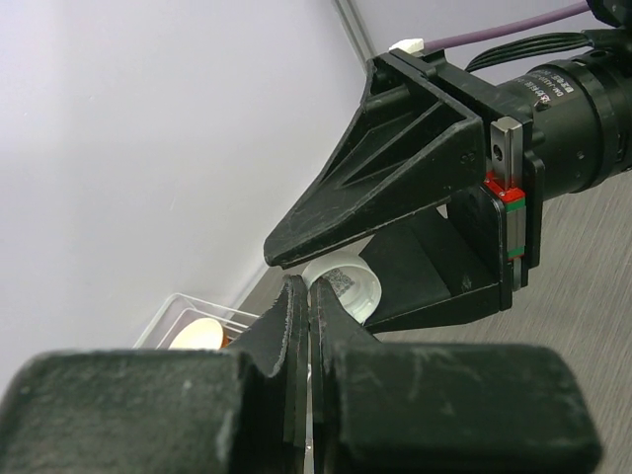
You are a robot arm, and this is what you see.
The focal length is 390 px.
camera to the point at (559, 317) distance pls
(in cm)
44.5cm.

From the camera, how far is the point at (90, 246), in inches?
22.9in.

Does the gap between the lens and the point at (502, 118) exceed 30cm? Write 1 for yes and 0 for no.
0

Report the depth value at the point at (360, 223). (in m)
0.130m.

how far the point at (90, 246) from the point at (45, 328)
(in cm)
13.4cm.

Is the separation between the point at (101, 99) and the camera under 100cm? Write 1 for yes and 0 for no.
1

